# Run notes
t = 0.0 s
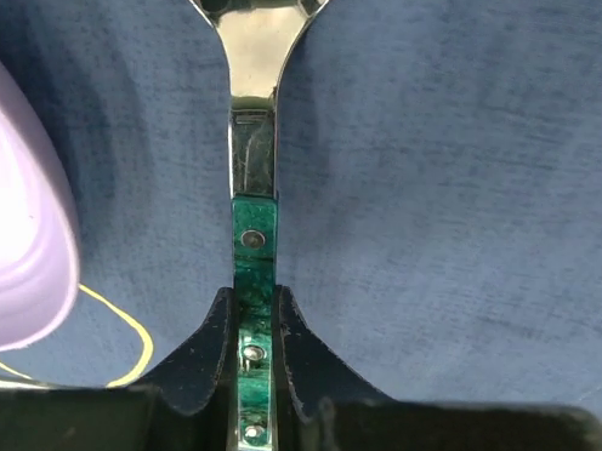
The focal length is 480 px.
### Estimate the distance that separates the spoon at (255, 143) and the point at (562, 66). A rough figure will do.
71 millimeters

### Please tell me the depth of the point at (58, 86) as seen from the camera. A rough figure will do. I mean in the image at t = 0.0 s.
121 millimeters

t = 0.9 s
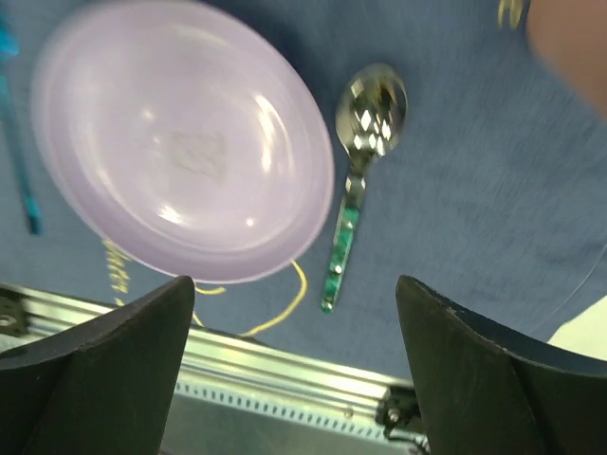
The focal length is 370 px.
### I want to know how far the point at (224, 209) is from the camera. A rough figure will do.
289 millimeters

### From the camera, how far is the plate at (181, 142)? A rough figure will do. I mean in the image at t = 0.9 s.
262 millimeters

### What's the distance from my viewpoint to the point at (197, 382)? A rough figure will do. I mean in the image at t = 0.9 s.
444 millimeters

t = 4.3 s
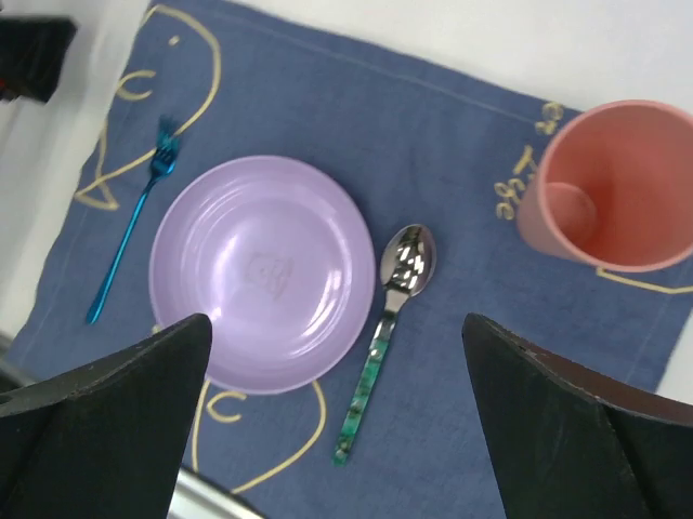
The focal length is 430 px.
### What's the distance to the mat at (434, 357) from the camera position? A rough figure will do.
348 millimeters

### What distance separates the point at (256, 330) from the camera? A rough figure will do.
376 millimeters

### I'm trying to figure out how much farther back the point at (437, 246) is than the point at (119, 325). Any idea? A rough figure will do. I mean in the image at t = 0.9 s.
191 millimeters

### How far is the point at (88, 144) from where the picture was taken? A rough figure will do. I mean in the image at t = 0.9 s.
265 millimeters

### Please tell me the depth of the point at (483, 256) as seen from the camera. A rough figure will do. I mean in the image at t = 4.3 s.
343 millimeters

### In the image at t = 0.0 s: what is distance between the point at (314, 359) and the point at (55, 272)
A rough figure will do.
116 millimeters

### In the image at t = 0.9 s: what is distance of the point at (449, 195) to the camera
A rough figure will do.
258 millimeters

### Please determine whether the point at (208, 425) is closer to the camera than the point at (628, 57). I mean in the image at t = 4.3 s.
no

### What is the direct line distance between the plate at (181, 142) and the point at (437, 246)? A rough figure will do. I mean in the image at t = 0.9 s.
203 millimeters

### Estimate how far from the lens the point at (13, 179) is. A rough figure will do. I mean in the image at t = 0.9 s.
303 millimeters

